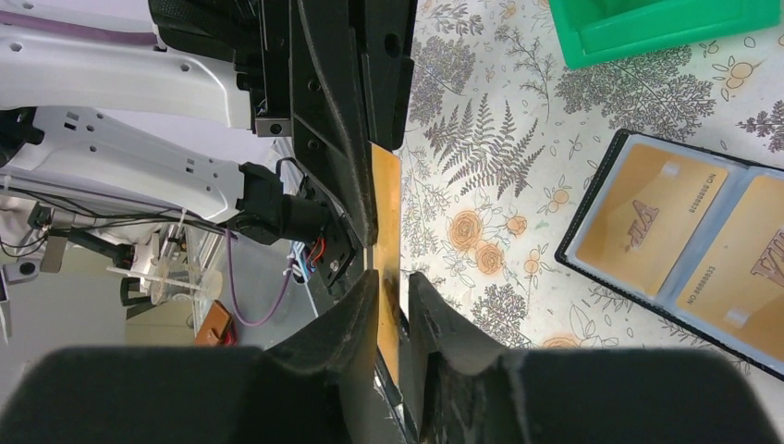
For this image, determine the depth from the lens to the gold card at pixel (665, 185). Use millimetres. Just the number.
245

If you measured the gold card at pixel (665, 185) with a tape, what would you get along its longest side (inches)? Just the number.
3.3

